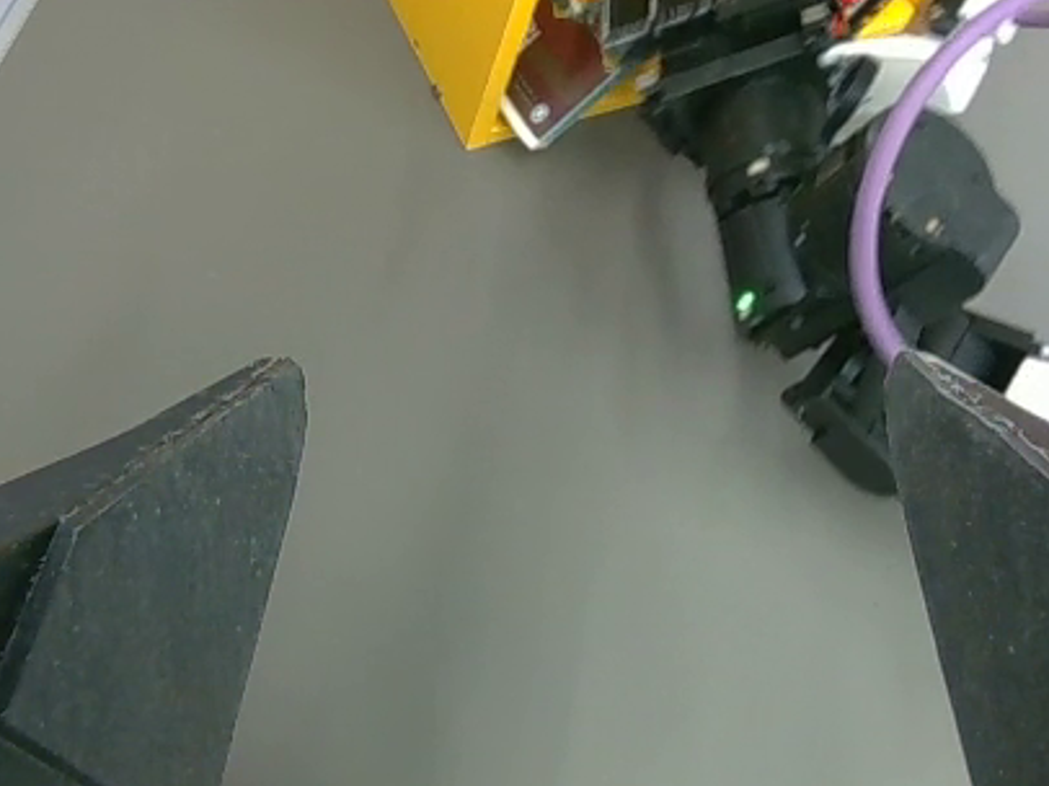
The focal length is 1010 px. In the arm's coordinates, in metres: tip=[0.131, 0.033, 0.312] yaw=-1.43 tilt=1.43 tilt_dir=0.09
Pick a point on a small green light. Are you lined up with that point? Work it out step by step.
Small green light: pixel (742, 308)
Spot straight below the gripper: (380, 685)
Error right in the picture ~ 0.122 m
Error up in the picture ~ 0.136 m
Picture right, in the arm's axes = (cos(yaw), sin(yaw)) = (cos(-1.43), sin(-1.43)) = (0.140, -0.990)
Picture up, in the arm's axes = (-sin(yaw), cos(yaw)) = (0.990, 0.140)
Move = error right * picture right + error up * picture up = 0.122 * (0.140, -0.990) + 0.136 * (0.990, 0.140) = (0.152, -0.102) m
Goal = tip + move = (0.131, 0.033) + (0.152, -0.102) = (0.283, -0.069) m
Distance to move = sqrt(0.152**2 + (-0.102)**2) = 0.183 m
Lined up (within 0.02 m)? 0.183 >= 0.02, so no
